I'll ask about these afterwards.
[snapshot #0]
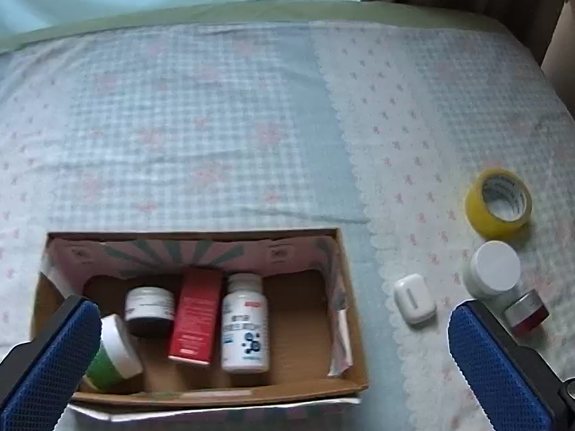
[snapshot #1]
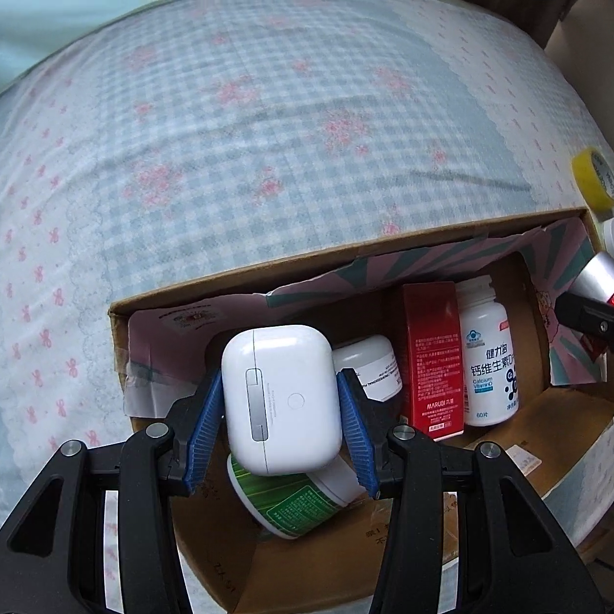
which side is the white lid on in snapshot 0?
Right
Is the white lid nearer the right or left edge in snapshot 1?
Right
